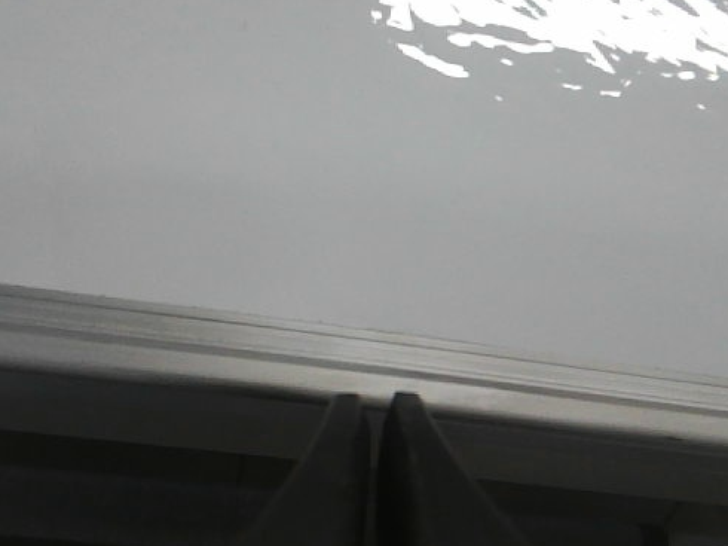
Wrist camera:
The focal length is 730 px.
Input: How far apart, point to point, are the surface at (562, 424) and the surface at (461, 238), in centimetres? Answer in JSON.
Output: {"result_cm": 5.5}
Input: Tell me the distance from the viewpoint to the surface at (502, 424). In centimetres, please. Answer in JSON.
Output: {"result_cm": 18.9}
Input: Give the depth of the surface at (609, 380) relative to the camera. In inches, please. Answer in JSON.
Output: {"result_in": 7.7}
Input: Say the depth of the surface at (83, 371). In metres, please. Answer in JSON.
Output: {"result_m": 0.175}
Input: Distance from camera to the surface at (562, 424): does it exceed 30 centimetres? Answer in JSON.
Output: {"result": false}
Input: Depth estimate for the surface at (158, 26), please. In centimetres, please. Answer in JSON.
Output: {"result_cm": 18.7}
